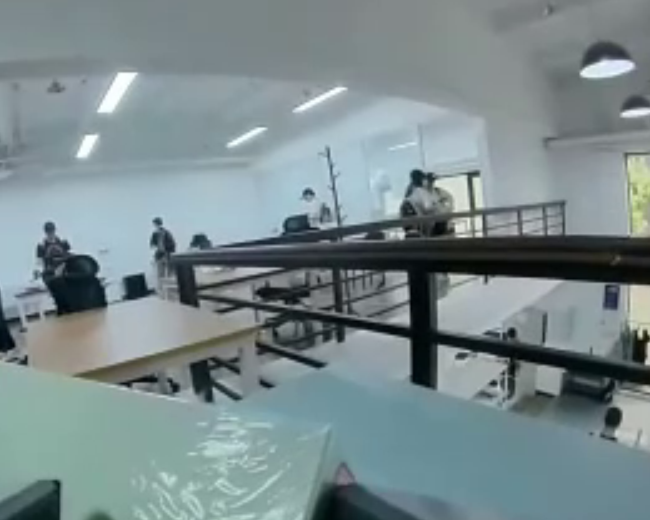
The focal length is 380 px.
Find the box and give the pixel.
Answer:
[168, 511]

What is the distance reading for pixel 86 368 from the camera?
0.948 meters

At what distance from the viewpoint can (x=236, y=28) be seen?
2.340 meters

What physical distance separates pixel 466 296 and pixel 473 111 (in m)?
2.212

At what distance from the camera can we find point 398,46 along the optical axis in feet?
11.899

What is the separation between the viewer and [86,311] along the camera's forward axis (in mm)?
1909

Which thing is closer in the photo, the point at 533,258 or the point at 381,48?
the point at 533,258

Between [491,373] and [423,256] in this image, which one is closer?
[423,256]

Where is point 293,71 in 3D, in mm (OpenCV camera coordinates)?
(-169, -1412, 2758)

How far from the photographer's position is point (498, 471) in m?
0.488

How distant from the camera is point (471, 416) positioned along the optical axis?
642 mm

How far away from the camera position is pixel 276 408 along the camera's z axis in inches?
27.23

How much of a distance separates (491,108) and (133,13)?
15.044ft

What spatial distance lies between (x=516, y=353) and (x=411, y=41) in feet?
12.523

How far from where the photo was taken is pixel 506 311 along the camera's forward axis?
4.792 meters

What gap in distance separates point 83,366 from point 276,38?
2559mm

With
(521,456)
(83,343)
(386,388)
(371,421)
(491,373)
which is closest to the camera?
(521,456)

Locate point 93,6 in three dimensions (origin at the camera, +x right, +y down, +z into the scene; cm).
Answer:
(-116.5, -150.1, 166.6)
